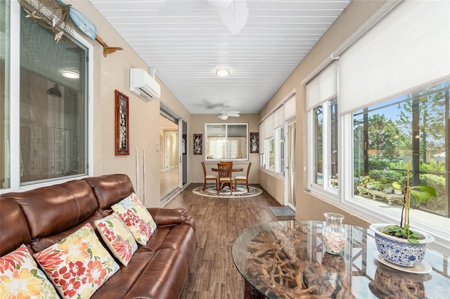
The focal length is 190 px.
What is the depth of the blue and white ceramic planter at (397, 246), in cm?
94.1
